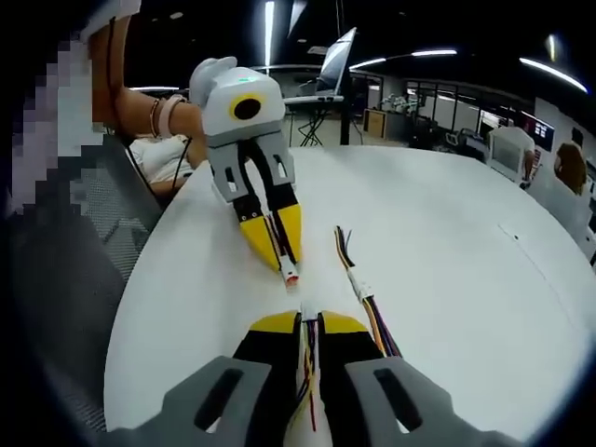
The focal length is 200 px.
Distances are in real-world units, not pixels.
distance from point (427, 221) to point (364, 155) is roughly 30.3 centimetres
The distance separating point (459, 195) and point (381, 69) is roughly 544.7 centimetres.
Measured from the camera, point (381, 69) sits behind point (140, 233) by 337.9 centimetres.
